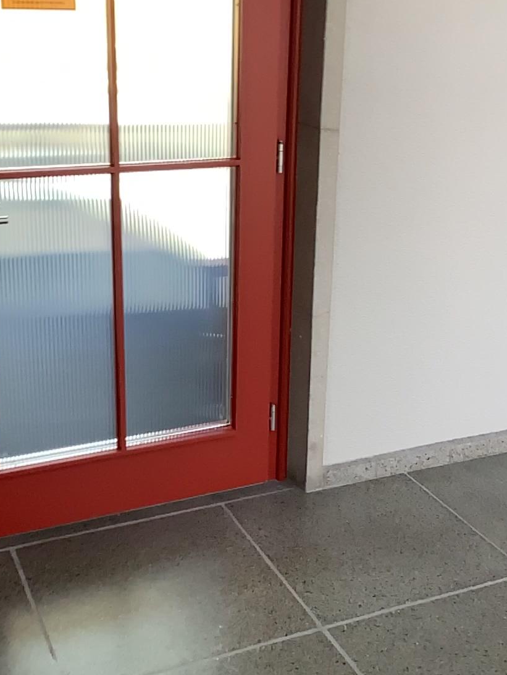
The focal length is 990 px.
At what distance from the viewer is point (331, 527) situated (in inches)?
123

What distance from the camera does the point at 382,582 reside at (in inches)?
111

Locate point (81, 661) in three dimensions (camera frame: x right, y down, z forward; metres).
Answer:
(-0.42, 0.80, 2.47)

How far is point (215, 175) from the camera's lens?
2.90 meters

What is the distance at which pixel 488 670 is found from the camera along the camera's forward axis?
2486mm

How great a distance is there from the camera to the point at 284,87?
9.47ft

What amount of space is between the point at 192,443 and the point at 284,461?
13.4 inches

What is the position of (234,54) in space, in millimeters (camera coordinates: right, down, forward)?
(-56, -815, 2808)

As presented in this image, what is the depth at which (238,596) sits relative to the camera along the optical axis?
275 cm

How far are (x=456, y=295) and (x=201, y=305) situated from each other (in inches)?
36.0

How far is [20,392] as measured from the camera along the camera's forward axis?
2.89 meters

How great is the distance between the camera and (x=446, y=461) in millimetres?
3516

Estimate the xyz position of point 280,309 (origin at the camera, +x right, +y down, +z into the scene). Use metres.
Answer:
(0.09, -0.09, 3.13)

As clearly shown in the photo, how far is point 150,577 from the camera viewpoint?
2821mm

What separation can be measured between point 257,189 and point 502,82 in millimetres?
894
